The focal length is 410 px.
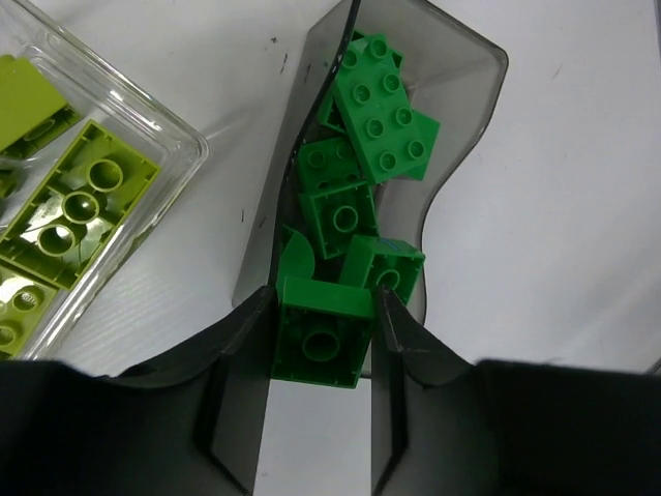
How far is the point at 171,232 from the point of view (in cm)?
20.0

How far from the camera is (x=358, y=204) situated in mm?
202

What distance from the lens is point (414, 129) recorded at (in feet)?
0.631

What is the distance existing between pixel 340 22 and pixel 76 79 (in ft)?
0.376

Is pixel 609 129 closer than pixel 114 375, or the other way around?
pixel 114 375

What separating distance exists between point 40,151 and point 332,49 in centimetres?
13.0

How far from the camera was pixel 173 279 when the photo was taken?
0.204 metres

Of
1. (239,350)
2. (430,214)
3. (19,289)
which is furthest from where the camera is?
(430,214)

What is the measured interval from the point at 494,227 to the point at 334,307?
0.635ft

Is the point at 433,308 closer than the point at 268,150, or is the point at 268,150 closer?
the point at 268,150

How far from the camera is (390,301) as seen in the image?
0.398 feet

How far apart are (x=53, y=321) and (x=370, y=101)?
0.178 metres

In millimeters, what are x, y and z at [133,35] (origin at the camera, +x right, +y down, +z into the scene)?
(-86, -93, 178)

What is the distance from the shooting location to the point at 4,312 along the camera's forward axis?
0.158m

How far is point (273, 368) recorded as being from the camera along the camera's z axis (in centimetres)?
13.6

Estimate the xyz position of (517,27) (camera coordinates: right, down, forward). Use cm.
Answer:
(12.0, -14.1, 25.9)

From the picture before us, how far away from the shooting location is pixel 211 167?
20.2cm

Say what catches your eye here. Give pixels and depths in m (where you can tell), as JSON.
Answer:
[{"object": "grey box", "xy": [472, 114], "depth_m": 0.192}, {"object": "clear box", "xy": [186, 145]}, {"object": "green brick", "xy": [321, 331], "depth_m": 0.133}]
